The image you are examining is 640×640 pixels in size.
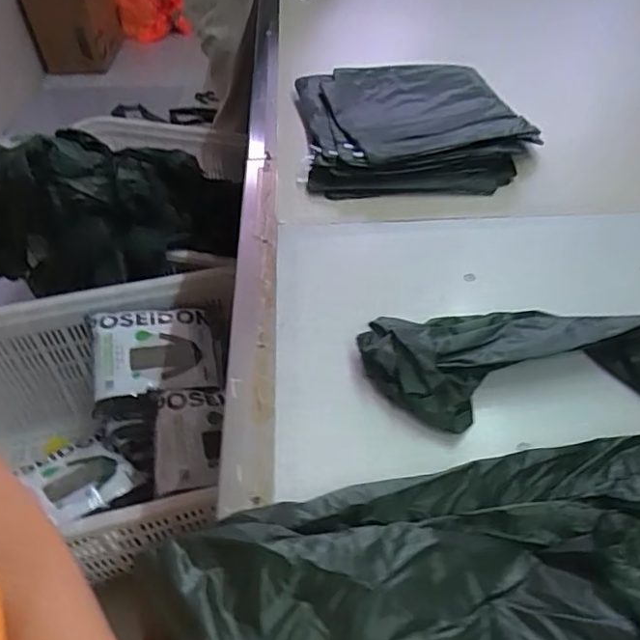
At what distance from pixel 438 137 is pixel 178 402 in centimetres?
68.8

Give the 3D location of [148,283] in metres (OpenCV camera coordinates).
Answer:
(-0.384, -0.081, 1.284)

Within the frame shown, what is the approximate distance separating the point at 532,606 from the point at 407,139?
2.199ft

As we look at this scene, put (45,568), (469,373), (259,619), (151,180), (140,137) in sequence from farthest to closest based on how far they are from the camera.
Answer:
(140,137), (151,180), (469,373), (259,619), (45,568)

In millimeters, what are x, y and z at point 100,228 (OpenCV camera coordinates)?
(-508, -211, 1338)

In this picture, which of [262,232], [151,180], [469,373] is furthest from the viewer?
[151,180]

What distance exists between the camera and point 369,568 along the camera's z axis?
0.397 m

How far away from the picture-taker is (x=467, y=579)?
41.7 centimetres

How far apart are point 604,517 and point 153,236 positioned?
113.5 centimetres

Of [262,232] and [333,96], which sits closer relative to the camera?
[262,232]

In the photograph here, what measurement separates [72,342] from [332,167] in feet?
2.626

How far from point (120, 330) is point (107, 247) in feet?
0.749

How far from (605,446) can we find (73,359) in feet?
3.863

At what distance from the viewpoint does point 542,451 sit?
50.9cm

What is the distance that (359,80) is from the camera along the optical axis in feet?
3.378

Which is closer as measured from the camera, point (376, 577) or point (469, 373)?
point (376, 577)

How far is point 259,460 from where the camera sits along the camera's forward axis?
530mm

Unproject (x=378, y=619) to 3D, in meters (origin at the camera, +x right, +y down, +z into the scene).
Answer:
(0.040, 0.204, 0.377)

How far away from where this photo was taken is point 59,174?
1.276 metres

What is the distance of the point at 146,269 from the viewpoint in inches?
54.02

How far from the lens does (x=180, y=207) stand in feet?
4.743

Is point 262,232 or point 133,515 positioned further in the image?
point 133,515

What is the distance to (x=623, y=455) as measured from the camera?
511 millimetres
